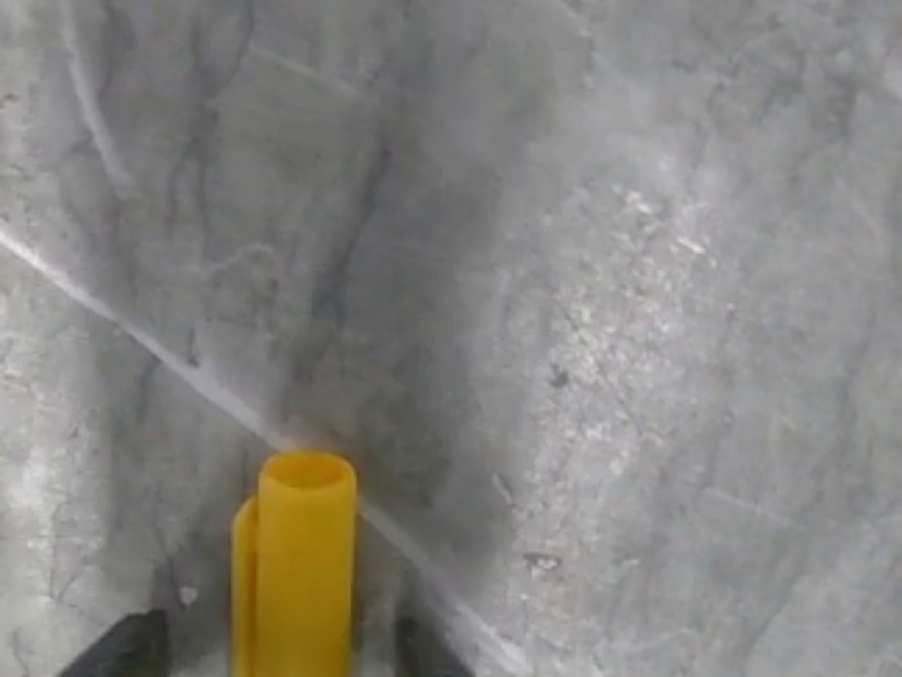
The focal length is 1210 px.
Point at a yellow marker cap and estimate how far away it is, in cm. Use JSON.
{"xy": [296, 522], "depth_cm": 13.3}
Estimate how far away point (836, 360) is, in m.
0.13
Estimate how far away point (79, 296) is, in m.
0.13
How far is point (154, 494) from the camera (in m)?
0.14
